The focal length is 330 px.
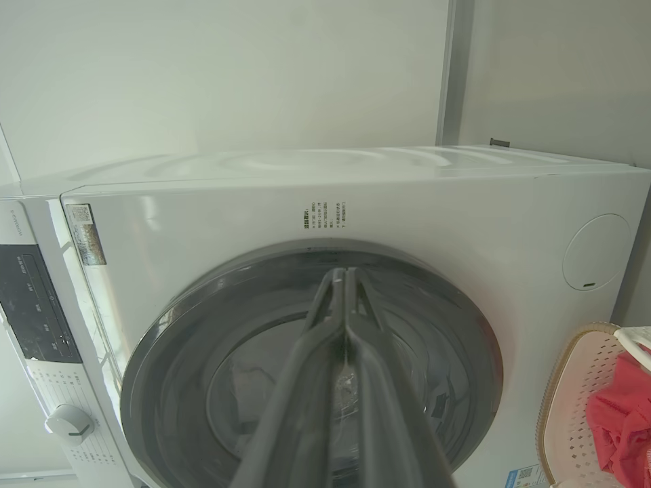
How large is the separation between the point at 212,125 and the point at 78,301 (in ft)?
1.964

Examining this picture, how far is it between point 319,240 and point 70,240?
0.269 meters

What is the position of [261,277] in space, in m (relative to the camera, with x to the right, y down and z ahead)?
(-0.070, 0.037, 0.375)

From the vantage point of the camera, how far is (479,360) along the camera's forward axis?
1.367 ft

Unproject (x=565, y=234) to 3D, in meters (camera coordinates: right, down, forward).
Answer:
(0.313, -0.013, 0.406)

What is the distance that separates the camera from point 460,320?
0.400 metres

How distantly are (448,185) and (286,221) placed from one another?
0.191 meters

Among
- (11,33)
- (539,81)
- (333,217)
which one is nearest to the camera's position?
(333,217)

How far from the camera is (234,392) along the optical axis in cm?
46.3

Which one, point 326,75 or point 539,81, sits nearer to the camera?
point 539,81

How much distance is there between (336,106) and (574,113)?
544 mm

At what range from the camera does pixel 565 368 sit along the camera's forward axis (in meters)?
0.410

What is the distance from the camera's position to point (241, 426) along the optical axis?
47.4 centimetres

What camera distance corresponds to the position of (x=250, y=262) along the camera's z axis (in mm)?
372

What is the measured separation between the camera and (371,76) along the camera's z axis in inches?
34.38

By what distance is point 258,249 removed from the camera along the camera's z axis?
388mm

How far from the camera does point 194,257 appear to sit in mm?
388

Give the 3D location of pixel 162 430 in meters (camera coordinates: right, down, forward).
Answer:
(-0.210, 0.240, 0.428)

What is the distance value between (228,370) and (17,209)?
292mm

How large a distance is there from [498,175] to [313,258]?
0.786 ft

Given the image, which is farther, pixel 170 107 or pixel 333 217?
pixel 170 107

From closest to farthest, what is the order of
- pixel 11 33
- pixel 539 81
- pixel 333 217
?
pixel 333 217 → pixel 539 81 → pixel 11 33

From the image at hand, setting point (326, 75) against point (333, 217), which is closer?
point (333, 217)
